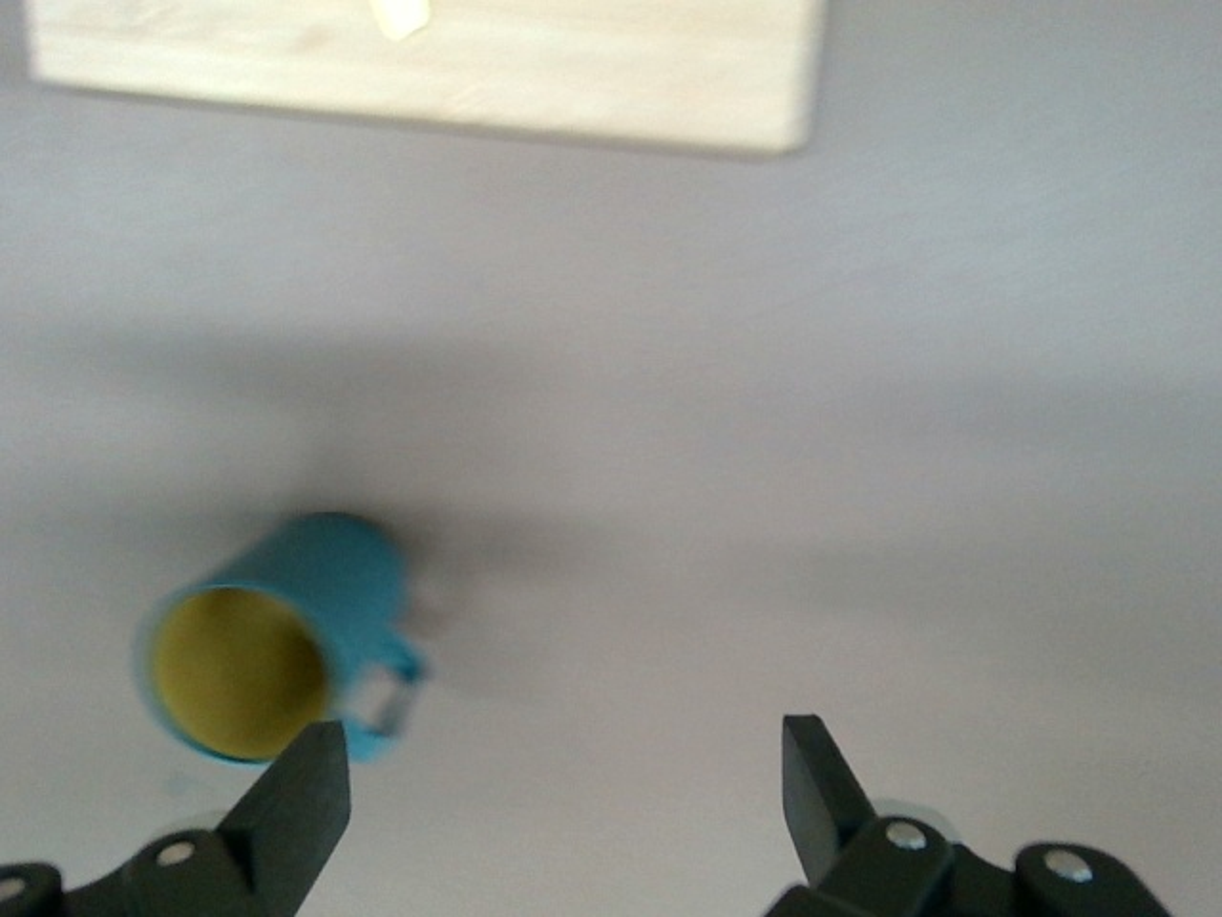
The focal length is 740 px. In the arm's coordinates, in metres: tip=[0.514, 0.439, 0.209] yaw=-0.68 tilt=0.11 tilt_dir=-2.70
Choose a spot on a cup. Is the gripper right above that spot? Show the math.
Cup: at (260, 650)
Spot straight below the gripper: (610, 491)
Error right in the image ≈ -0.160 m
Error up in the image ≈ -0.063 m
Image right, in the arm's axes = (cos(yaw), sin(yaw)) = (cos(-0.68), sin(-0.68)) = (0.778, -0.629)
Image up, in the arm's axes = (-sin(yaw), cos(yaw)) = (0.629, 0.778)
Move = error right * image right + error up * image up = -0.160 * (0.778, -0.629) + (-0.063) * (0.629, 0.778) = (-0.164, 0.052) m
Target = tip + move = (0.514, 0.439) + (-0.164, 0.052) = (0.350, 0.491) m
Length of the move = sqrt((-0.164)^2 + 0.052^2) = 0.172 m
Lined up (within 0.02 m)? 0.172 >= 0.02, so no
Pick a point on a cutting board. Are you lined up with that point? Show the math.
Cutting board: at (715, 75)
Spot straight below the gripper: (610, 491)
Error right in the image ≈ 0.048 m
Error up in the image ≈ 0.185 m
Image right, in the arm's axes = (cos(yaw), sin(yaw)) = (cos(-0.68), sin(-0.68)) = (0.778, -0.629)
Image up, in the arm's axes = (-sin(yaw), cos(yaw)) = (0.629, 0.778)
Move = error right * image right + error up * image up = 0.048 * (0.778, -0.629) + 0.185 * (0.629, 0.778) = (0.154, 0.114) m
Target = tip + move = (0.514, 0.439) + (0.154, 0.114) = (0.668, 0.553) m
Length of the move = sqrt(0.154^2 + 0.114^2) = 0.192 m
Lined up (within 0.02 m)? 0.192 >= 0.02, so no
